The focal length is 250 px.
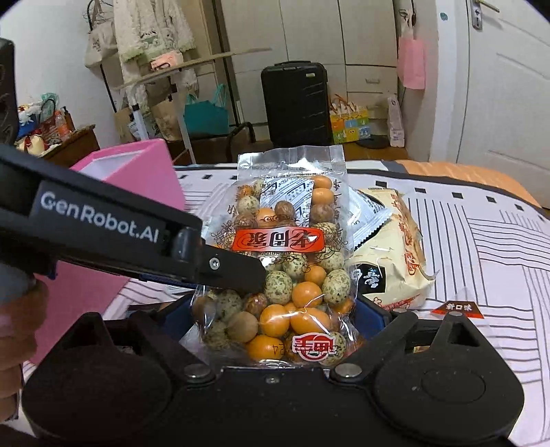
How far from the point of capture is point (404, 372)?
0.05 metres

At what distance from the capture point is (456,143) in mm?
890

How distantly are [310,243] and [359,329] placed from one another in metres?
0.05

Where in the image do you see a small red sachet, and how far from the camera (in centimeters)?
(471, 310), 13.9 centimeters

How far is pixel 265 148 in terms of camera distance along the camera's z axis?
157.6 centimetres

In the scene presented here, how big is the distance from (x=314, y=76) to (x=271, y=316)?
141.8cm

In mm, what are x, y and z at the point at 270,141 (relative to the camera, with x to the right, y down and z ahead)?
(-5, -658, 1657)

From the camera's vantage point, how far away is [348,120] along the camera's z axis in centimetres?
143.4

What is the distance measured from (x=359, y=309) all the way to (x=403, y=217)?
0.13 meters

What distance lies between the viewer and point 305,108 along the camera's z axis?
1321 mm

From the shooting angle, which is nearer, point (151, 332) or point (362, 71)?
point (151, 332)

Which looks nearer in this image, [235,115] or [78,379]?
[78,379]

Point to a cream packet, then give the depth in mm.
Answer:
[395, 261], 170 mm

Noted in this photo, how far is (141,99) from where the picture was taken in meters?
1.17

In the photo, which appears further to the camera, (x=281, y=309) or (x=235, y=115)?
(x=235, y=115)

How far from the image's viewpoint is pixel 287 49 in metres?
1.26

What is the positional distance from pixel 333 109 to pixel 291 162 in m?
1.48

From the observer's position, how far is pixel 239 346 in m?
0.12

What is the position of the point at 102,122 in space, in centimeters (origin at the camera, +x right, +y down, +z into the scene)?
(-125.7, -86.6, 146.7)
